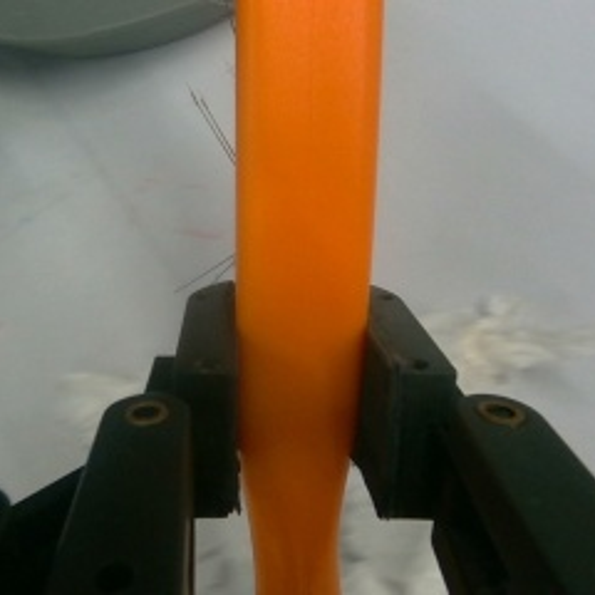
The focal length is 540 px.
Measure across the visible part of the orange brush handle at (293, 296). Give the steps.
Physical span ≈ 2.1 cm
Edges: (239, 296), (368, 297)
Span in the image = √((368 - 239)² + (297 - 296)²) = 129 px
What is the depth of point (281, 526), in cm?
9.5
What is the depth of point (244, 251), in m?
0.09
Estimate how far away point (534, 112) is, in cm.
23.0
